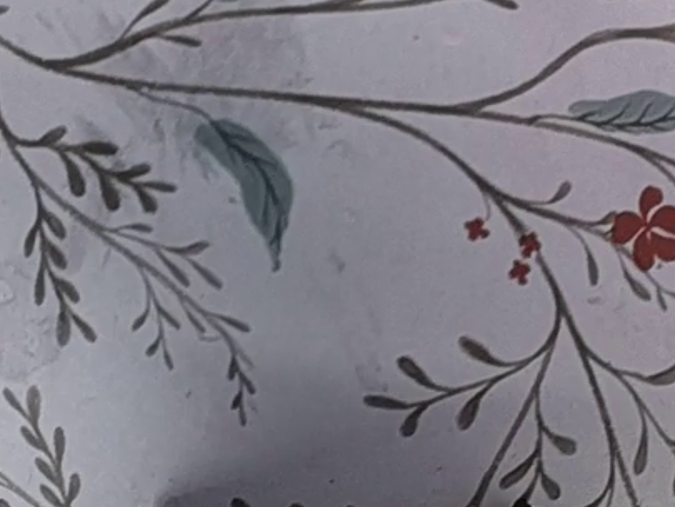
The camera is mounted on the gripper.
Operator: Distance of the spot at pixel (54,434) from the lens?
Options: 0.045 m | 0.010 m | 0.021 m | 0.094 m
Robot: 0.094 m
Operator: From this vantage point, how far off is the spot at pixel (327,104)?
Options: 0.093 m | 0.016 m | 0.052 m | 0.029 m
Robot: 0.093 m
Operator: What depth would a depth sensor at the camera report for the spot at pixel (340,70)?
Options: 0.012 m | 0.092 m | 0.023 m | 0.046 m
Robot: 0.092 m
